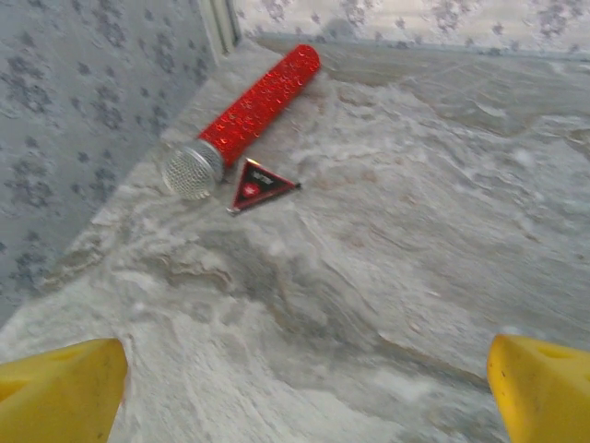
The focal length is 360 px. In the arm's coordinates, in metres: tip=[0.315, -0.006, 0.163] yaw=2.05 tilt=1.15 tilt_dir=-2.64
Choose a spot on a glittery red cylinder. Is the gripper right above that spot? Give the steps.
Glittery red cylinder: pixel (258, 101)
Spot straight below the gripper: below the image
Offset right in the image: about -0.046 m
Offset up in the image: about 0.289 m
Image right, in the arm's axes = (cos(yaw), sin(yaw)) = (cos(2.05), sin(2.05)) = (-0.461, 0.887)
Image up, in the arm's axes = (-sin(yaw), cos(yaw)) = (-0.887, -0.461)
Move = offset right * image right + offset up * image up = -0.046 * (-0.461, 0.887) + 0.289 * (-0.887, -0.461) = (-0.235, -0.174) m
New position = tip + move = (0.315, -0.006) + (-0.235, -0.174) = (0.080, -0.180) m
Length of the move = sqrt((-0.235)^2 + (-0.174)^2) = 0.292 m
Lined up (within 0.02 m)? 0.292 >= 0.02, so no
